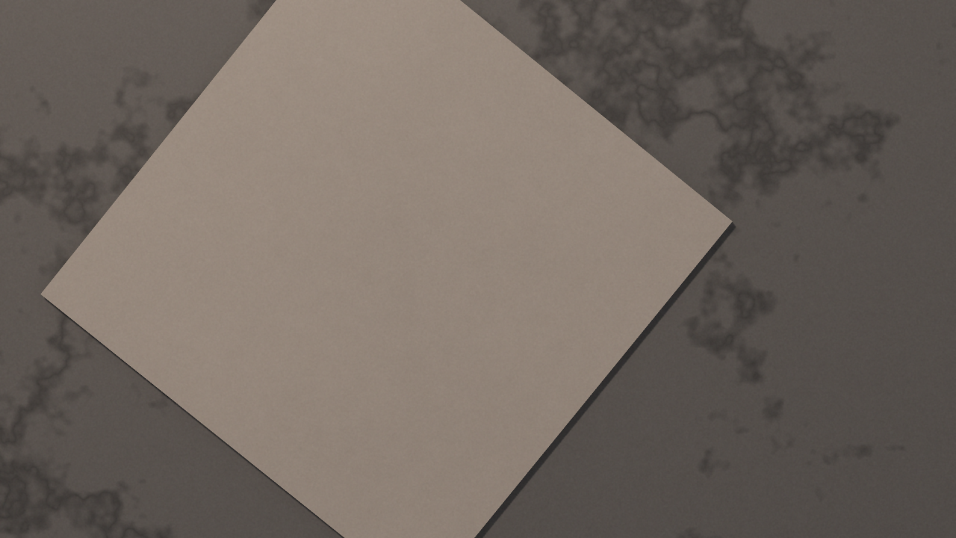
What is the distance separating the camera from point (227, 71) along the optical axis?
2.250 ft

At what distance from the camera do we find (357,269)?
689 mm

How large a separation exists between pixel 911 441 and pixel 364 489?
0.403ft

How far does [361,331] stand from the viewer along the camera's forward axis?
0.690 m

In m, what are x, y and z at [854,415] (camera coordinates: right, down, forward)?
(0.084, 0.033, 0.694)

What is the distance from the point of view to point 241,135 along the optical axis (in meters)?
0.687

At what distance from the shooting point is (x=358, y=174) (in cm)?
68.7

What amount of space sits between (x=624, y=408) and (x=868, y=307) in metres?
0.059

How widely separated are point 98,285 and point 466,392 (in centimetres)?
8.5

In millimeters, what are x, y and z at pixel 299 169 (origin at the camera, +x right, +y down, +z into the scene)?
(-40, -22, 687)

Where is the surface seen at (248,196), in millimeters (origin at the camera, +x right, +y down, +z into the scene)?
(-51, -16, 688)

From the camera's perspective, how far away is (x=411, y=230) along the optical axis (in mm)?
688

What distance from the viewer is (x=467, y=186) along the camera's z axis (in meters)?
0.688

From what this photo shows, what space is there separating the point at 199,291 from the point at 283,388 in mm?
29

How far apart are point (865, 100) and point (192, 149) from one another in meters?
0.149

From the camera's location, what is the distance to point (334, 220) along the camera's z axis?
68.8 centimetres

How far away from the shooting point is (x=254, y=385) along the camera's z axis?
691 millimetres

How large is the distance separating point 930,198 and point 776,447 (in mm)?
65
